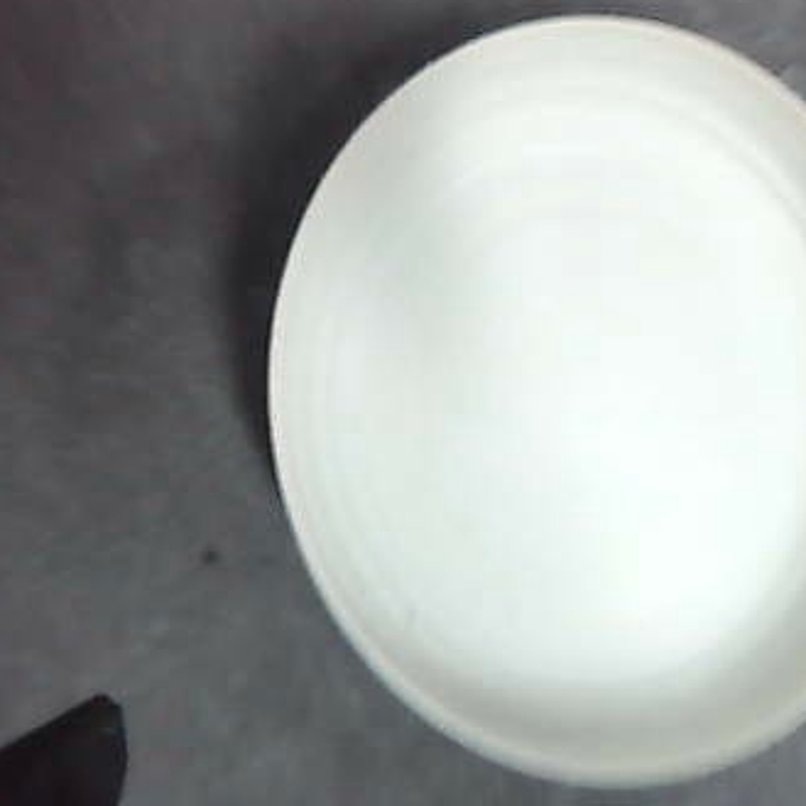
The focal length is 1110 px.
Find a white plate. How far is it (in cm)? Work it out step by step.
Pixel: (603, 393)
Endpoints: (581, 19), (626, 784)
Span in the image = √((626 - 581)² + (784 - 19)²) = 766 px
Actual span ≈ 20.7 cm
Depth = focal length × actual span / span in the image = 1110 × 20.7 / 766 = 30.0 cm
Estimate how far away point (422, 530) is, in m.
0.30
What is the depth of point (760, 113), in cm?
32.6
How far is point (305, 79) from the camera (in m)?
0.30
